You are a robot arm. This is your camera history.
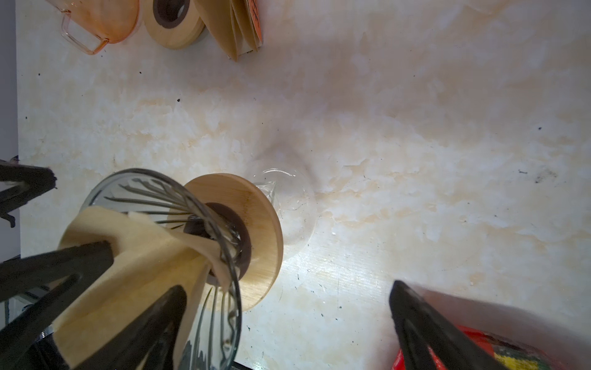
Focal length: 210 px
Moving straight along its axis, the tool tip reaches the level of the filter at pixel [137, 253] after 3 cm.
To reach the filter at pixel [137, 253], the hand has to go left.
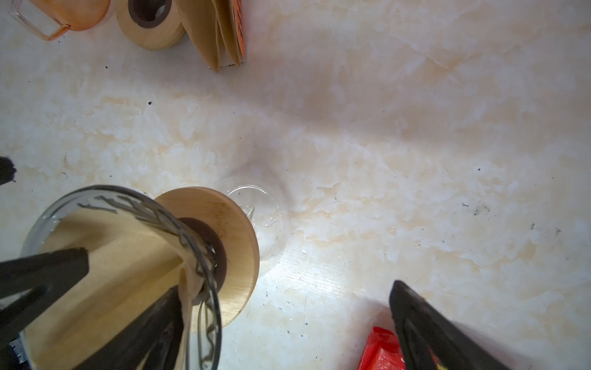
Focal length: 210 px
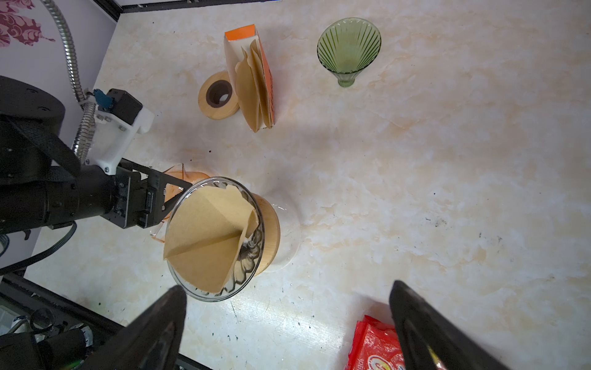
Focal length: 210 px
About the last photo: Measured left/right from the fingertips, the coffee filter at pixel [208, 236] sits 9 cm left.
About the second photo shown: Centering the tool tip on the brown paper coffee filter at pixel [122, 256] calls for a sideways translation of 10 cm left.
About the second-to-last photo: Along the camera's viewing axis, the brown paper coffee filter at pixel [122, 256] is 12 cm out.
